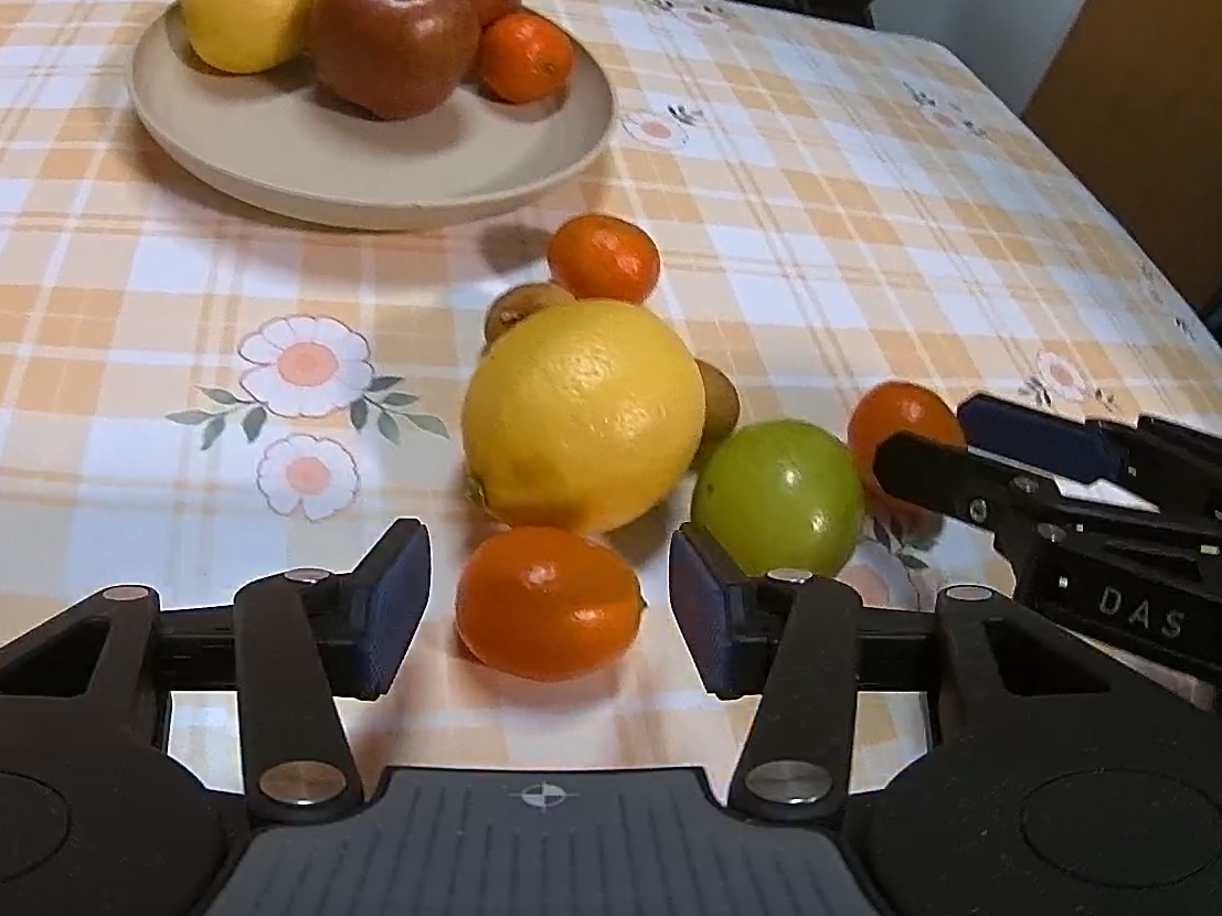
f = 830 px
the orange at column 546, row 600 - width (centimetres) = 4.0
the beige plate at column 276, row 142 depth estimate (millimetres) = 292
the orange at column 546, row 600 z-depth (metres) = 0.168
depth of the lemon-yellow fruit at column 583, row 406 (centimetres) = 18.5
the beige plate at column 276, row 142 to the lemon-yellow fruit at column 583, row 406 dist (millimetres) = 177
